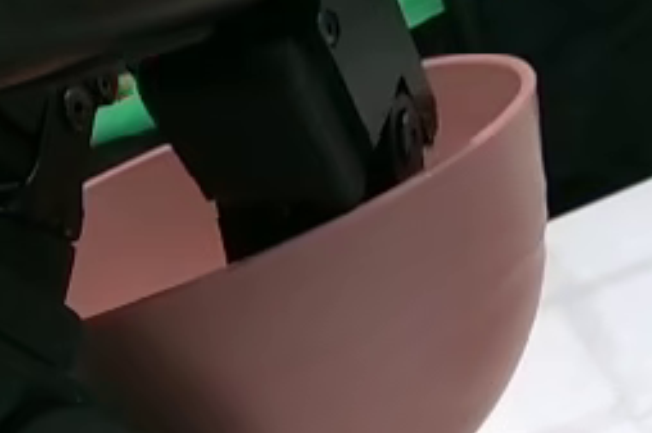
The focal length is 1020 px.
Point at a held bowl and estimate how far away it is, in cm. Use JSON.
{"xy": [347, 324], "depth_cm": 12.6}
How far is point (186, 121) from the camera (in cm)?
13.0
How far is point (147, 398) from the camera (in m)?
0.13
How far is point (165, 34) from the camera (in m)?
0.08
